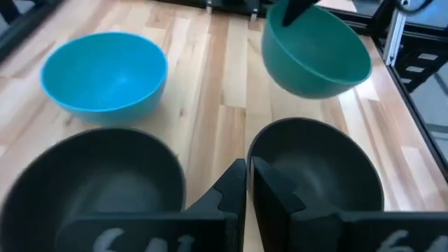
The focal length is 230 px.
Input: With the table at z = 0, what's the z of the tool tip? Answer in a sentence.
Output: The fingertips are 186 mm off the table.
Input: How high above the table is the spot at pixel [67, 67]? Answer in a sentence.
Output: Measured up from the table, the spot at pixel [67, 67] is at 57 mm.
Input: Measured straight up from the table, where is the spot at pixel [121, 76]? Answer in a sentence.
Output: The spot at pixel [121, 76] is 23 mm above the table.
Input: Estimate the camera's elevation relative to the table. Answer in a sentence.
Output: The camera is 285 mm above the table.
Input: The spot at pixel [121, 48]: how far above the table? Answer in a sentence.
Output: The spot at pixel [121, 48] is 58 mm above the table.
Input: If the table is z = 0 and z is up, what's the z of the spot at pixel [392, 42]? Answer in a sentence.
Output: Relative to the table, the height of the spot at pixel [392, 42] is 35 mm.
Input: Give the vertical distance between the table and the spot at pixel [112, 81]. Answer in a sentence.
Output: The spot at pixel [112, 81] is 19 mm above the table.
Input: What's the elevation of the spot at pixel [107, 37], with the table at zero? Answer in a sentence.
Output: Measured up from the table, the spot at pixel [107, 37] is at 70 mm.
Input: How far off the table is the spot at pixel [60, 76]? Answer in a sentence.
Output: Measured up from the table, the spot at pixel [60, 76] is at 57 mm.
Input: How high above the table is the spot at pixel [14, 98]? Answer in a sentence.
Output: Relative to the table, the height of the spot at pixel [14, 98] is 0 mm.
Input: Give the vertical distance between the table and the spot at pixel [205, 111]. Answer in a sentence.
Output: The spot at pixel [205, 111] is 0 mm above the table.
